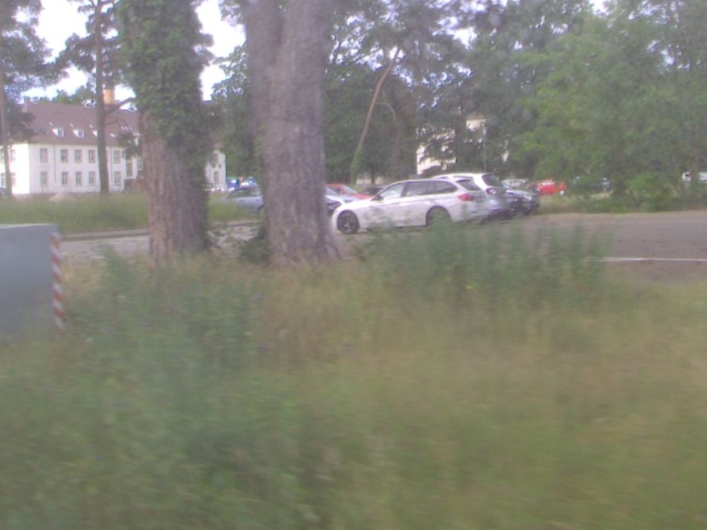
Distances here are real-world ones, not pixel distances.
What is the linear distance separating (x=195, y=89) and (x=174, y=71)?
0.39 m

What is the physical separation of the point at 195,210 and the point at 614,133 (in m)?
21.0

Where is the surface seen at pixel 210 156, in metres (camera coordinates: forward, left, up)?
(8.90, 1.63, 1.19)

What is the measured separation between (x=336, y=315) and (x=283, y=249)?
287 cm

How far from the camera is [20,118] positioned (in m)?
71.8

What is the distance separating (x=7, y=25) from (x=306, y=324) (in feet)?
193

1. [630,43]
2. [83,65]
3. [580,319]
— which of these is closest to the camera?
[580,319]

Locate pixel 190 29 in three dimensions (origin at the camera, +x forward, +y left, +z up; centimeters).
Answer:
(889, 188, 260)

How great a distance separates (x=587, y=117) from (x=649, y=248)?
557 inches

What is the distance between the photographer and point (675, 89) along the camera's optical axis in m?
24.7

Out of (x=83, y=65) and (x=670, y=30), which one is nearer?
(x=670, y=30)

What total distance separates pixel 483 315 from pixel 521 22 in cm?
970

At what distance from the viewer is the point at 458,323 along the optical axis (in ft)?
19.8

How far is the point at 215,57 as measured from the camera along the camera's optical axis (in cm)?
891

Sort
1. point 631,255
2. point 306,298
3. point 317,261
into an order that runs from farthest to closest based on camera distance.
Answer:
point 631,255 → point 317,261 → point 306,298

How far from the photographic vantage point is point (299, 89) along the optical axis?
9.06m

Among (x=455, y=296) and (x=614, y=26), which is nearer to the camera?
(x=455, y=296)

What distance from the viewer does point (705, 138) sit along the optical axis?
24801 mm

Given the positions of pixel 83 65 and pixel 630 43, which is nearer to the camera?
pixel 630 43

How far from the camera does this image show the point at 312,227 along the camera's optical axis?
356 inches

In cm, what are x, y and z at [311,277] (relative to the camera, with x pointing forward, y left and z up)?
(735, 39, -10)

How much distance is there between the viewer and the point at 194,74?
878 cm

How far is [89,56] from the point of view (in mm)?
39861
